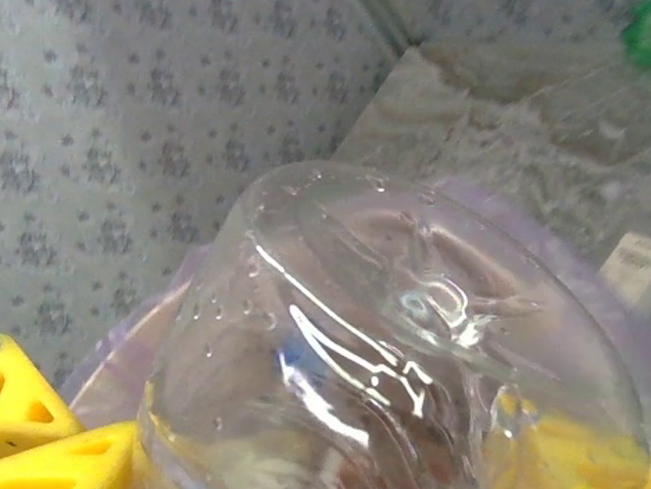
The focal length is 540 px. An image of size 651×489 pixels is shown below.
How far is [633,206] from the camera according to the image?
1.534ft

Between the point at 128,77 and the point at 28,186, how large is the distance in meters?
0.160

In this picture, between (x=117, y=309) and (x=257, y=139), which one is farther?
(x=257, y=139)

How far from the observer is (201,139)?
668 millimetres

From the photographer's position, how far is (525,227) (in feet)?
1.695

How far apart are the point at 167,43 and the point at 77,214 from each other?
0.720ft

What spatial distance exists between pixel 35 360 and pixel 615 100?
2.239 ft

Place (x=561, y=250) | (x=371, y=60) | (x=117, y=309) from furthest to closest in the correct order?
(x=371, y=60) → (x=117, y=309) → (x=561, y=250)

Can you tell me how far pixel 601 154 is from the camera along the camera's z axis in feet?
1.674

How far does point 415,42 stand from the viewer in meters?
0.794

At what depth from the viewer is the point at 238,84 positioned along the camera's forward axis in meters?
0.677

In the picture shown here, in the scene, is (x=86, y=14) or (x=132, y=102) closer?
(x=86, y=14)

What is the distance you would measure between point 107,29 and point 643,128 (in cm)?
54.2

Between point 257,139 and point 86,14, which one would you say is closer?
point 86,14

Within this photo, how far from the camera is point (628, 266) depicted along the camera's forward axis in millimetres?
385

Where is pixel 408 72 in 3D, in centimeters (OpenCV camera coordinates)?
(11.5, -23.7, 74.7)

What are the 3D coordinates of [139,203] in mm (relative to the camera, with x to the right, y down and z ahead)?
(-223, -49, 640)

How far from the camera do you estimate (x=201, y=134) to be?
0.665 m

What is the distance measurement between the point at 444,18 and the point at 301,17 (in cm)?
19.3

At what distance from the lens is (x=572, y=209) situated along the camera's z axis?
0.499 m

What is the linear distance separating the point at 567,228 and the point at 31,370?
1.528ft

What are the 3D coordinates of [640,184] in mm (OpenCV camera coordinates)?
(273, -52, 474)

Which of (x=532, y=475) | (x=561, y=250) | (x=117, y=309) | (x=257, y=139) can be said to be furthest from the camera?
(x=257, y=139)
